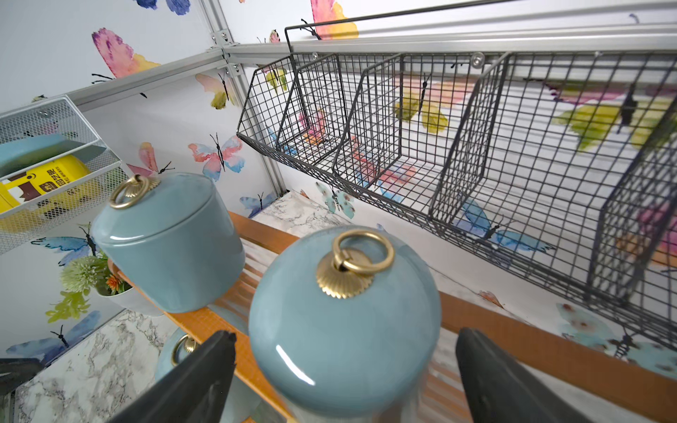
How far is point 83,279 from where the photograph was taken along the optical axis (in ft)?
1.439

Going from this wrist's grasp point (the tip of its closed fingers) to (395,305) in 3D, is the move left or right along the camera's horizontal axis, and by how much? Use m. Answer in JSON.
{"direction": "right", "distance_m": 0.019}

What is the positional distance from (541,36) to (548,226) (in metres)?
0.209

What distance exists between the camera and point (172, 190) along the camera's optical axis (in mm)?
158

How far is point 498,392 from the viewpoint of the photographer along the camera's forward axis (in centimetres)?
7.2

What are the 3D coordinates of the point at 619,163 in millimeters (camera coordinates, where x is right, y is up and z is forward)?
(269, 42, 227)

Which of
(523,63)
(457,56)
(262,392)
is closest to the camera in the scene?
(262,392)

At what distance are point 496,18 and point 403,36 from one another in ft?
0.323

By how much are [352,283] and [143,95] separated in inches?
25.77

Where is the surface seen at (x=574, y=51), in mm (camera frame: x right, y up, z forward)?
(187, 118, 188)

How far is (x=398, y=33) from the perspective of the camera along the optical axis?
0.300 meters

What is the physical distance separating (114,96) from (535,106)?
0.685m

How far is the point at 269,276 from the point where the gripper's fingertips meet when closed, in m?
0.039

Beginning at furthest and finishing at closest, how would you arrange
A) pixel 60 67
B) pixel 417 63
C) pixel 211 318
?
pixel 60 67 > pixel 417 63 > pixel 211 318

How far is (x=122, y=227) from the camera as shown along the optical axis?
14.0 centimetres

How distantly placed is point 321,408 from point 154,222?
0.136 m

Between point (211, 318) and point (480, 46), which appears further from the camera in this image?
point (480, 46)

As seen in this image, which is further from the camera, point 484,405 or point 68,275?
point 68,275

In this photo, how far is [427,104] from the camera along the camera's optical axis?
0.326m

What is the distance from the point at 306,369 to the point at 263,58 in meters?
0.549

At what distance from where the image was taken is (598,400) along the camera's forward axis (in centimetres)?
11.9

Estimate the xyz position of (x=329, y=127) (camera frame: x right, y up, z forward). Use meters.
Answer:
(-0.021, 0.156, 0.478)

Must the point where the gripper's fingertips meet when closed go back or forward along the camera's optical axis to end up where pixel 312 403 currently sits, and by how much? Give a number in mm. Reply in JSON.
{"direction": "back", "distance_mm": 21}

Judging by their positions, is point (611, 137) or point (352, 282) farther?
point (611, 137)

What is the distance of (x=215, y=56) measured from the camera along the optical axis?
0.548m

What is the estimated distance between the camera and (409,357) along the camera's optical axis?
0.245ft

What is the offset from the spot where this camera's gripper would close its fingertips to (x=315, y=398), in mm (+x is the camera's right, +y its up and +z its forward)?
(-8, -4, -21)
